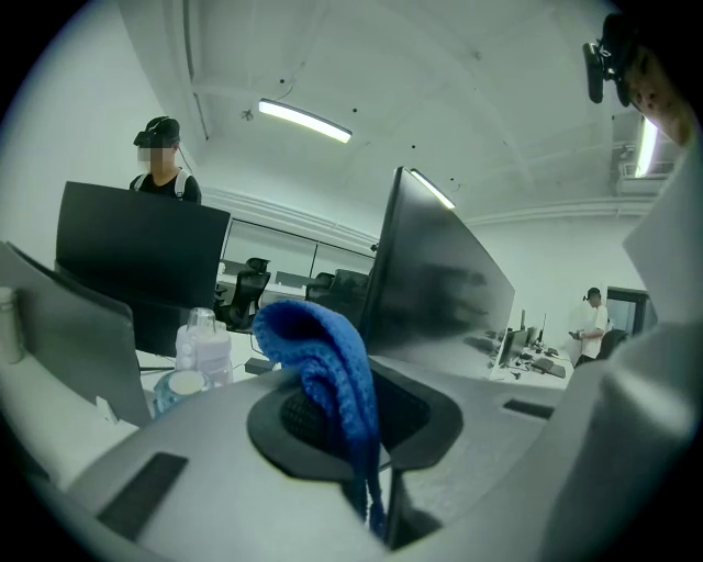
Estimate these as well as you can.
Q1. Need depth of the spot at (272, 157) from the camera. Answer in meters. Leave out the unit.
A1. 2.49

Q2. Depth of the spot at (245, 217) from the viewer in meters? Leave out the unit.
A2. 2.75

Q3. How far back from the lens is the spot at (371, 188) in meters? Leave out the unit.
A3. 3.28

Q4. What is the depth value of the spot at (281, 287) in meters? Leave out the unit.
A4. 2.82

Q5. distance camera the spot at (330, 193)
Answer in meters. Leave out the unit.
A5. 3.03

Q6. Depth of the spot at (257, 191) from the viewer in meters? Leave out the unit.
A6. 2.43

Q7. distance from camera to the spot at (204, 302) in meters? Leave out the unit.
A7. 0.30

